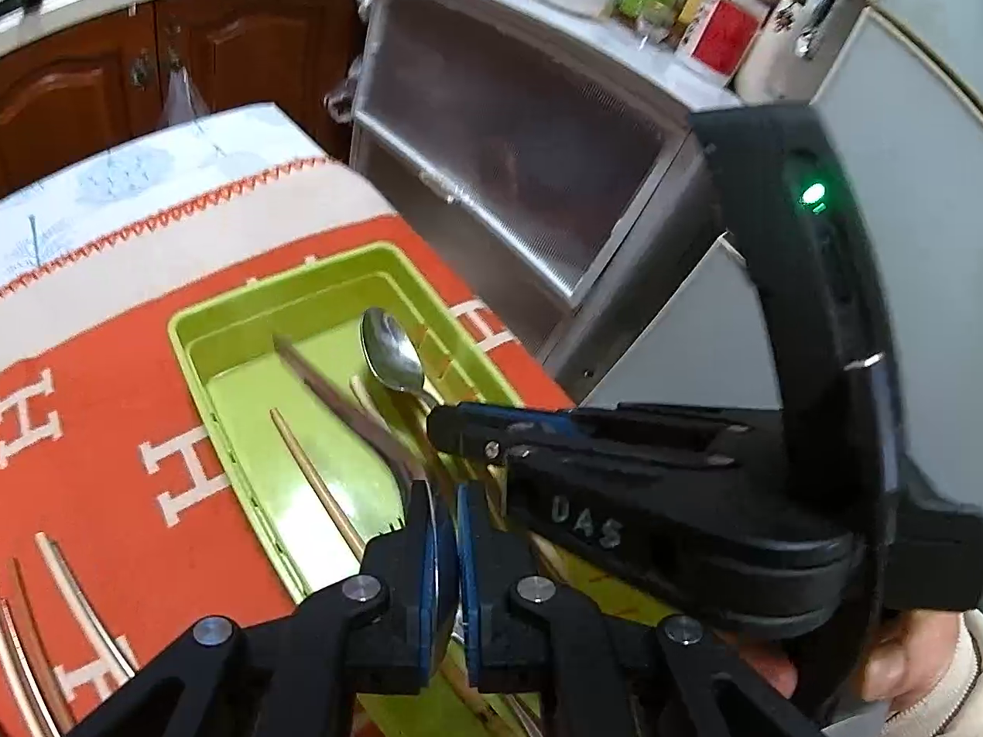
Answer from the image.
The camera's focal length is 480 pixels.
Question: Could you tell me whether the steel spoon located at (395, 363) would fit into a gap 4 centimeters wide? Yes or no?
Answer: yes

Question: In the real world, how long is the steel spoon located at (395, 363) (cm)?
Answer: The estimate for the length of the steel spoon located at (395, 363) is 4.2 centimeters.

Question: Can you tell how far the steel spoon located at (395, 363) is from the camera (cm)?
Answer: The distance between the camera and the steel spoon located at (395, 363) comes out to 20.3 centimeters.

